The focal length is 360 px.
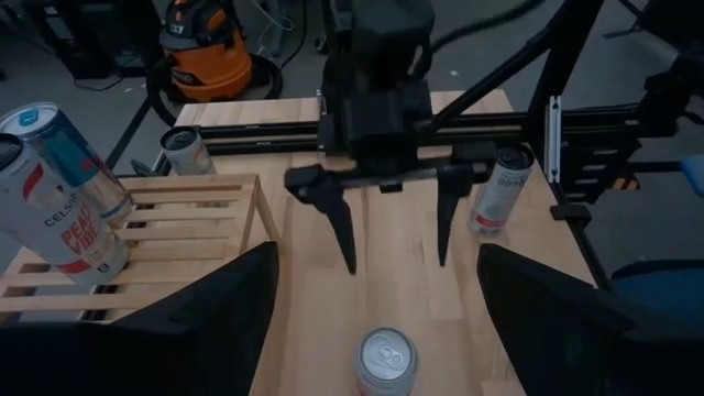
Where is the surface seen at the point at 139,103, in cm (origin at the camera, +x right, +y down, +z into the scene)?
(-152.9, -69.6, 250.7)

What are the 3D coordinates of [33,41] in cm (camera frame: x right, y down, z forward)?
(-288.4, -144.5, 317.3)

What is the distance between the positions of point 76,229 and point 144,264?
0.083 metres

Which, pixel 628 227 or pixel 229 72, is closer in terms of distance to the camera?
pixel 628 227

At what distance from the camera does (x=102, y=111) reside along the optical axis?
8.085ft

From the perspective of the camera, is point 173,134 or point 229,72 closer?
point 173,134

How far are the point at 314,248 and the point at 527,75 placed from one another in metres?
2.425

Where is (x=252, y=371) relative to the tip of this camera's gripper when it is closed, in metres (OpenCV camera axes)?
(-0.035, 0.022, -0.024)

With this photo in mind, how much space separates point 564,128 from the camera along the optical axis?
2.364ft

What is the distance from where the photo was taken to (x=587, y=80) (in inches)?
99.27

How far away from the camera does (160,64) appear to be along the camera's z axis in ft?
7.158

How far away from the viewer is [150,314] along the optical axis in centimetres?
6.2

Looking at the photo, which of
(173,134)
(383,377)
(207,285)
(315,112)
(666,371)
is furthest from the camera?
(315,112)

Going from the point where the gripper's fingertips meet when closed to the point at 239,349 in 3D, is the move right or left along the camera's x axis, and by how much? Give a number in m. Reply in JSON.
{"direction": "left", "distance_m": 0.035}

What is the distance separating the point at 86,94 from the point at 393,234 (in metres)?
3.020

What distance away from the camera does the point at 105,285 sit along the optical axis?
370mm

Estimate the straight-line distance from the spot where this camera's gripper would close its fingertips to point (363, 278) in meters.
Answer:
0.444

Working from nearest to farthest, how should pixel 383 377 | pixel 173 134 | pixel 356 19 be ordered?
pixel 356 19 < pixel 383 377 < pixel 173 134

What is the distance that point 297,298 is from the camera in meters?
0.528

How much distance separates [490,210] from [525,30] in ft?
9.835

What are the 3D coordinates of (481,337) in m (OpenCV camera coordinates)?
(0.171, 0.182, 0.478)

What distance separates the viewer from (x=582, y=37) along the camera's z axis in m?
0.551

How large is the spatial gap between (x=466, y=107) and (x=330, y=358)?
48.5cm

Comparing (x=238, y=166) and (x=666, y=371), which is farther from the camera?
(x=238, y=166)

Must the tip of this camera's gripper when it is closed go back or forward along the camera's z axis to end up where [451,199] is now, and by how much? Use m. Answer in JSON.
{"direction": "forward", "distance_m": 0.179}

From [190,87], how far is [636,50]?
3334 mm

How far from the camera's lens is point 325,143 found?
27.85 inches
